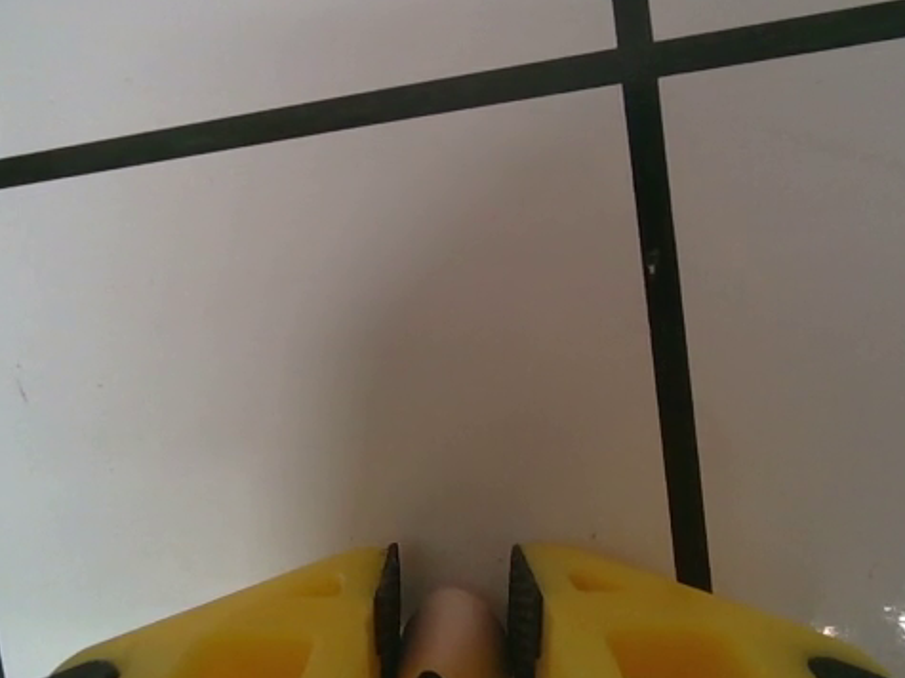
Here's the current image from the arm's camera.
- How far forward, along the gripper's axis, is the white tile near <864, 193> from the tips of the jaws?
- ~0.4 inches
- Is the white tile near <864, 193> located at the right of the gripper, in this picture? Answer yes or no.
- yes
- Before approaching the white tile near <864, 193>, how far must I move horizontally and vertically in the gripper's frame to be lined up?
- right by 1.7 inches; up by 1.9 inches
